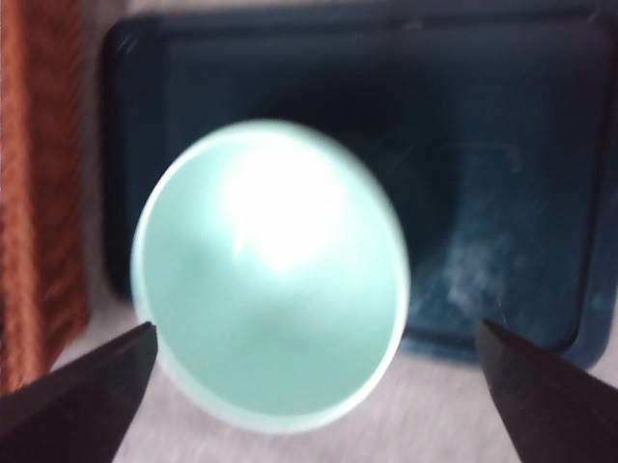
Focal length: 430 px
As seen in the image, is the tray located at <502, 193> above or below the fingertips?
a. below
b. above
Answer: b
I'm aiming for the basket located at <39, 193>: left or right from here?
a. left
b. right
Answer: a
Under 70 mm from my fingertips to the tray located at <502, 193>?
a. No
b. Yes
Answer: a
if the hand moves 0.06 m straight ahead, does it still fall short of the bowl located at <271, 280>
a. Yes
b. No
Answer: a
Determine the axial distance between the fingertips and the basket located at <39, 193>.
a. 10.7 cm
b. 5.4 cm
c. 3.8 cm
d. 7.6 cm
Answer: a
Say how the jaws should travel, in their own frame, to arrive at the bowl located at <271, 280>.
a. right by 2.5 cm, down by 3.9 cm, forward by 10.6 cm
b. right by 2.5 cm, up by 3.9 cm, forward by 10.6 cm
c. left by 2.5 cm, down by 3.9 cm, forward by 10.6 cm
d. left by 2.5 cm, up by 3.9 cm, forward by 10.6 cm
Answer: c
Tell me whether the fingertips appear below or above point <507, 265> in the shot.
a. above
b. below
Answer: b
